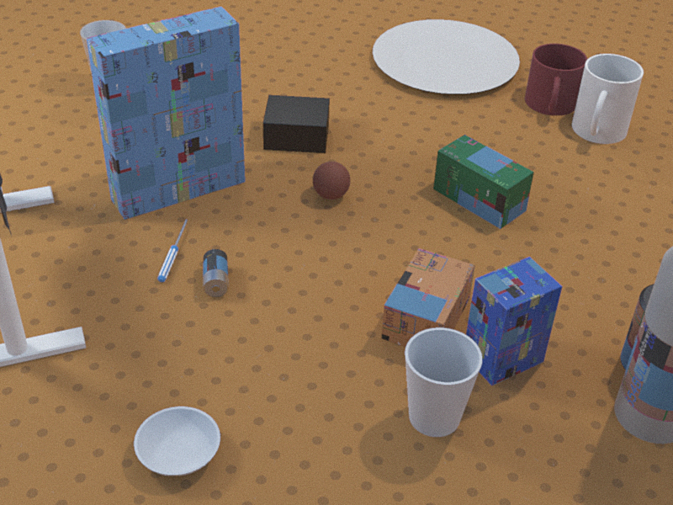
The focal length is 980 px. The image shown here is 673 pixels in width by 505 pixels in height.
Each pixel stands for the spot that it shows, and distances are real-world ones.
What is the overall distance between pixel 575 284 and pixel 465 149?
26.3 cm

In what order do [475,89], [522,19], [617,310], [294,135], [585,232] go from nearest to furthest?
[617,310]
[585,232]
[294,135]
[475,89]
[522,19]

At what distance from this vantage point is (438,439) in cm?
112.9

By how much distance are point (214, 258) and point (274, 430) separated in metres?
0.278

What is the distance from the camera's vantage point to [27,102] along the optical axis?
1639 mm

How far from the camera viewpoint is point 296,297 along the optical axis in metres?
1.301

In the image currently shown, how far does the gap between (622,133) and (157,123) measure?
75.8 centimetres

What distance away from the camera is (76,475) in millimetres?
1077

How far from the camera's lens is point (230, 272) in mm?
1335

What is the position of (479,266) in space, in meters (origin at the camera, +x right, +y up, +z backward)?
(0.198, -0.019, -1.360)

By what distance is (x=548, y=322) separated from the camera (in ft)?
3.850

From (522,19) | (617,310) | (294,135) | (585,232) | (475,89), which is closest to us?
(617,310)

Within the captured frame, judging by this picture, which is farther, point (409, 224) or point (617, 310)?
point (409, 224)

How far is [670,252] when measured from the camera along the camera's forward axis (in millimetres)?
1019

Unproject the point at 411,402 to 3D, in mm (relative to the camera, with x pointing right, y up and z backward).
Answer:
(86, -171, -1113)

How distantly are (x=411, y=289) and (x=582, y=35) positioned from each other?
2.872ft

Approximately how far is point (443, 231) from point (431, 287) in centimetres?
20.0

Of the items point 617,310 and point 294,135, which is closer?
point 617,310

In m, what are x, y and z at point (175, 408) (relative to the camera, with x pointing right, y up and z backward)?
(-0.185, -0.180, -1.124)

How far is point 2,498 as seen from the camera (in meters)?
1.051

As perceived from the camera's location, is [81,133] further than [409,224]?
Yes

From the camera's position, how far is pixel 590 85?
5.090ft

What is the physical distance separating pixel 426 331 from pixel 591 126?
0.601m
